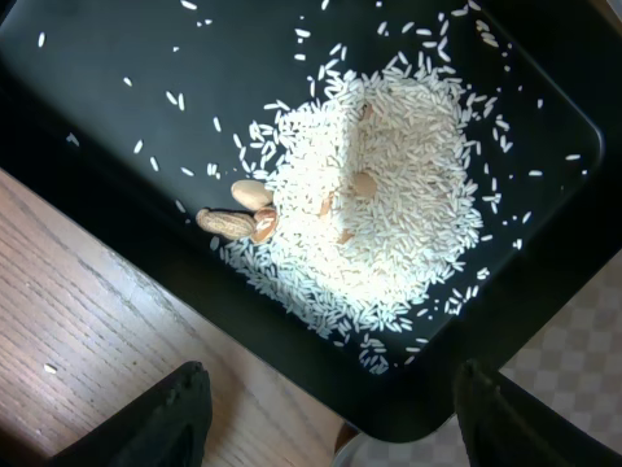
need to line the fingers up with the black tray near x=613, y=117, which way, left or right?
right

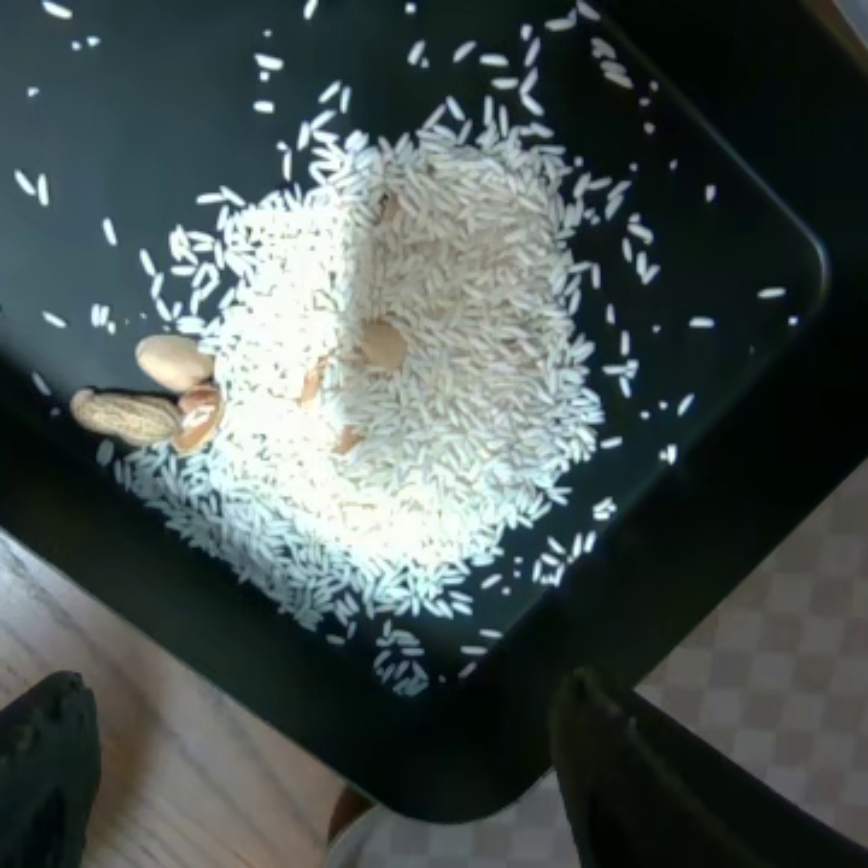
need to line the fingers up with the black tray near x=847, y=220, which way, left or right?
right

